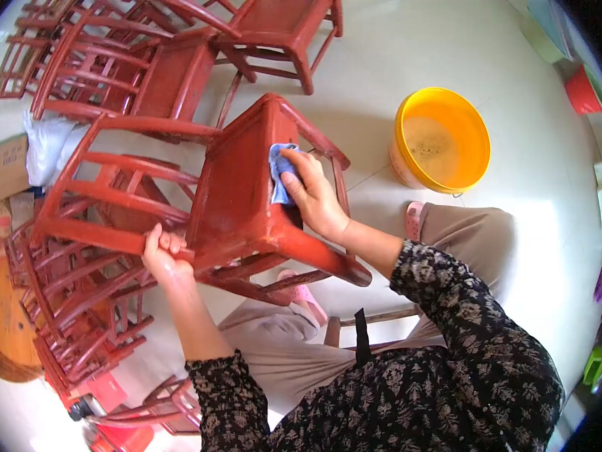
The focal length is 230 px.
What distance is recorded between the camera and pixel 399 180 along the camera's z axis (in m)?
0.69

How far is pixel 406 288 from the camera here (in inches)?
12.01

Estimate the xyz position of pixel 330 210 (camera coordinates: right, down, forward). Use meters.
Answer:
(0.040, -0.020, 0.309)

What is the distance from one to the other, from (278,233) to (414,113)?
623mm

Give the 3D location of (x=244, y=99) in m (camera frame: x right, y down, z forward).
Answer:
(-0.206, -0.479, 0.761)

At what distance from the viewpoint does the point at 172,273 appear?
1.035 feet

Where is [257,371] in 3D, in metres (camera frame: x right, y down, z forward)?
(-0.073, 0.260, 0.351)

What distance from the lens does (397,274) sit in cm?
30.6

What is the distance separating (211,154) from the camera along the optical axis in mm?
517

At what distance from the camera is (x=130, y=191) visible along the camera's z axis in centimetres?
39.6

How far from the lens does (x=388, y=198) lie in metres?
0.75

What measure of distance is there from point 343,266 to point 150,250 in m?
0.32

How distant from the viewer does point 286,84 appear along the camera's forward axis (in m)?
0.82

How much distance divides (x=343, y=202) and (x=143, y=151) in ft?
3.39

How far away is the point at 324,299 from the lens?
793mm
